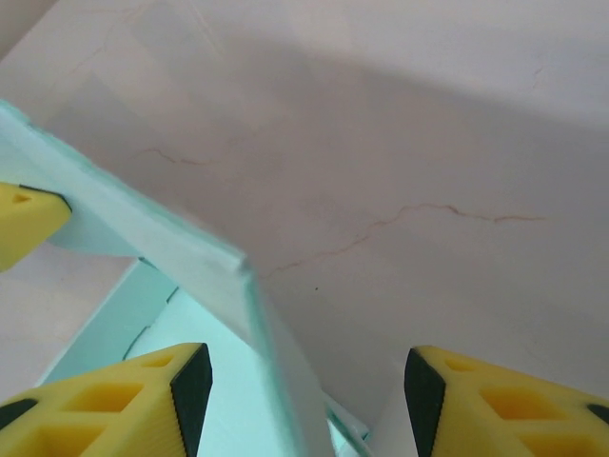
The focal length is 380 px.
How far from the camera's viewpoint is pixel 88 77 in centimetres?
42.5

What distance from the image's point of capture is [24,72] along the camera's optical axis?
0.492 metres

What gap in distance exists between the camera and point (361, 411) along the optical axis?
0.185 meters

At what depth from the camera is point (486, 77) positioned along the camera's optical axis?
0.237 metres

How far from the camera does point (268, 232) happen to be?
248 millimetres

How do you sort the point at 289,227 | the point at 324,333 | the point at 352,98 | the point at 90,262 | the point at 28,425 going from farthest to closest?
the point at 90,262
the point at 352,98
the point at 289,227
the point at 324,333
the point at 28,425

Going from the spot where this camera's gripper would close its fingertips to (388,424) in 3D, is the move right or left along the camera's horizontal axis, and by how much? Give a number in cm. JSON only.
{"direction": "right", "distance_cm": 4.0}

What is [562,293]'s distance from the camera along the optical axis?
17.5 centimetres

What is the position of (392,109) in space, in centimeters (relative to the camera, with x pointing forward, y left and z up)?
(25.3, -6.1, 8.1)

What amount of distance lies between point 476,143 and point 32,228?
0.767ft

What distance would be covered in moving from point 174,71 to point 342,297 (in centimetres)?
28.8

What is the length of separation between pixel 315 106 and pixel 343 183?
0.243 feet

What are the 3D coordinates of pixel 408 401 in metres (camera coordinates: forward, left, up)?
(0.093, -0.027, -0.043)

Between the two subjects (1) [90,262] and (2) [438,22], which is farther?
(1) [90,262]

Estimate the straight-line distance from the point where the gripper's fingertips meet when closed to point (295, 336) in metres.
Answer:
0.122

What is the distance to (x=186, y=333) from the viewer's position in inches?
9.38

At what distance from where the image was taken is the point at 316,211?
0.242 metres

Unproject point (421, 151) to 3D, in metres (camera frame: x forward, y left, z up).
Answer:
(0.232, -0.074, 0.048)

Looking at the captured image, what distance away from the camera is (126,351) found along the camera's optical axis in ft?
0.800

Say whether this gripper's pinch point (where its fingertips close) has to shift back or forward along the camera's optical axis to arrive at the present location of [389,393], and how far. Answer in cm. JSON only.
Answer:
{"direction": "forward", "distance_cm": 8.9}

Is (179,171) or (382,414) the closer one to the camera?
(382,414)

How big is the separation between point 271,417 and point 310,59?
0.261 metres

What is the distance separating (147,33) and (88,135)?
0.458ft

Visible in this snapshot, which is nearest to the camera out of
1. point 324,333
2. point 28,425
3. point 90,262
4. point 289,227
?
point 28,425

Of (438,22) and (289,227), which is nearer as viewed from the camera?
(289,227)

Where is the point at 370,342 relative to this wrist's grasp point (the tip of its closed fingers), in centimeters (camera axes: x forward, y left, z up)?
(10.3, -3.4, -2.6)
